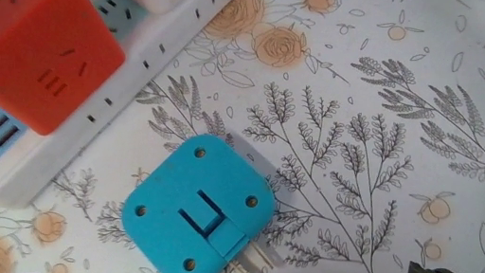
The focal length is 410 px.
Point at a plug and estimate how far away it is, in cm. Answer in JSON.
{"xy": [199, 208], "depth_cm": 19.1}
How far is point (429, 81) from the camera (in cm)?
21.1
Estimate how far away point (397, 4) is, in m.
0.23
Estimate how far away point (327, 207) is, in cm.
19.7
